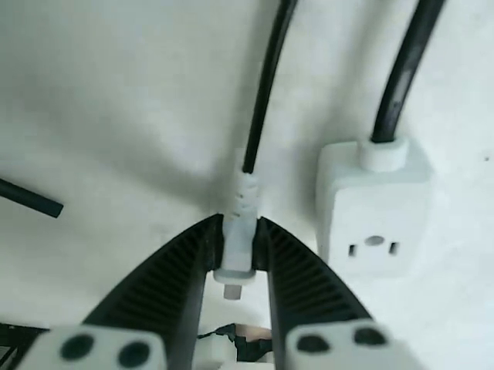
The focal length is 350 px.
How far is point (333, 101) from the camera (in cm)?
9.5
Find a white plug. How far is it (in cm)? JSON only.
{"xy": [374, 186], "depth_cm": 9.4}
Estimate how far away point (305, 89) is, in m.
0.09
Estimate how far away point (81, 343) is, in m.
0.07
